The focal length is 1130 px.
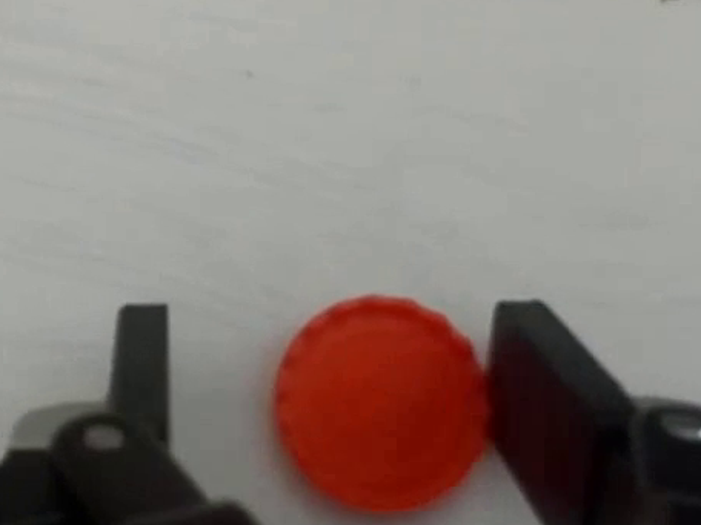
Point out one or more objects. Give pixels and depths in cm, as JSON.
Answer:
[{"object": "red-orange disc", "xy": [380, 406], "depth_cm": 17.2}]

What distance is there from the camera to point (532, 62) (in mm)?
196

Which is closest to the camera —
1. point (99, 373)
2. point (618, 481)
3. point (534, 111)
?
point (618, 481)

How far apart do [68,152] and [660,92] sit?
98mm

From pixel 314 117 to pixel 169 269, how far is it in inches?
1.38

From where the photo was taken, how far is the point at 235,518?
0.333ft

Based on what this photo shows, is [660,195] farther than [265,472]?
Yes

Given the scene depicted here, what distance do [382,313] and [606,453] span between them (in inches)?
1.80

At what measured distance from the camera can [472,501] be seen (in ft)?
0.580

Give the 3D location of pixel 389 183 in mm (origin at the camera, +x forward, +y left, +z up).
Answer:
(186, -6, 13)

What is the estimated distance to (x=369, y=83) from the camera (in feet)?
0.621

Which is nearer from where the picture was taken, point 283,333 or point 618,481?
point 618,481

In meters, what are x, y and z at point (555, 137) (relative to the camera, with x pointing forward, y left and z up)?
(0.193, -0.032, 0.021)

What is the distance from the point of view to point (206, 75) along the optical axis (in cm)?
18.4

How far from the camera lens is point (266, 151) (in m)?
0.183

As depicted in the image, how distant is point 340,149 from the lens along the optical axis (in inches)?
7.31

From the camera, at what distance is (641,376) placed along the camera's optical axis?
187 mm
